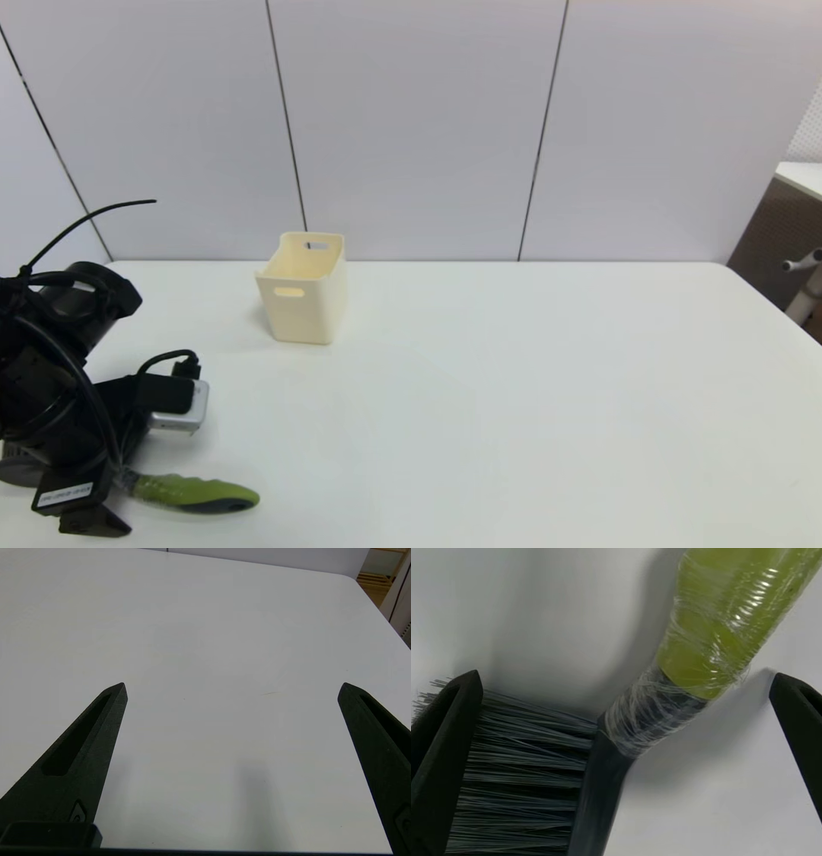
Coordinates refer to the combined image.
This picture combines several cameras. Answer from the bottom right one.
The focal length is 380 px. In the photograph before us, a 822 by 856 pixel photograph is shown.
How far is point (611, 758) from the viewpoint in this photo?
0.379 ft

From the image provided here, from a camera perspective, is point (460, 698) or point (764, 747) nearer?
point (460, 698)

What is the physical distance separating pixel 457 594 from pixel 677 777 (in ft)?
0.363

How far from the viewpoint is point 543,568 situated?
0.116m

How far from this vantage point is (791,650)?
0.407ft

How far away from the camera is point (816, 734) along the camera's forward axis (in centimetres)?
9.7

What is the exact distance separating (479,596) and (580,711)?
5.5cm

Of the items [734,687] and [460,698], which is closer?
[460,698]

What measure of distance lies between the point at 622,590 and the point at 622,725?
41mm

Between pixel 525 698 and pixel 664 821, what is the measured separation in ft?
0.294

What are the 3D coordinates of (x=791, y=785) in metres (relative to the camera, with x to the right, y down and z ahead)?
(0.072, 0.034, 0.159)

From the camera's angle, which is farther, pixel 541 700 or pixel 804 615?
pixel 541 700

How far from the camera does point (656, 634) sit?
0.126 metres

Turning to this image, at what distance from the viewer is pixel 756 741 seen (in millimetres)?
147

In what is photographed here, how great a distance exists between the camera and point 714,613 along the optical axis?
0.090 meters

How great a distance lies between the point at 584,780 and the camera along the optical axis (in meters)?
0.119

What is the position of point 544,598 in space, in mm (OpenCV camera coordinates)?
(-23, -33, 122)

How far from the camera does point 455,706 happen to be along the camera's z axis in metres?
0.099

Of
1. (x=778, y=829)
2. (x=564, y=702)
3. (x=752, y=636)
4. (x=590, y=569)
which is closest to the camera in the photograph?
(x=752, y=636)

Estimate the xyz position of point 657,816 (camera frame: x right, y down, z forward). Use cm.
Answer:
(1.9, 5.4, 18.0)

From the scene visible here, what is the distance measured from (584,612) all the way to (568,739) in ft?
0.135

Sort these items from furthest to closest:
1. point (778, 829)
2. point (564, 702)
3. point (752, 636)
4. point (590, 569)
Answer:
point (778, 829) → point (564, 702) → point (590, 569) → point (752, 636)

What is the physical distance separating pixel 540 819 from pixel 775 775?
0.095 meters
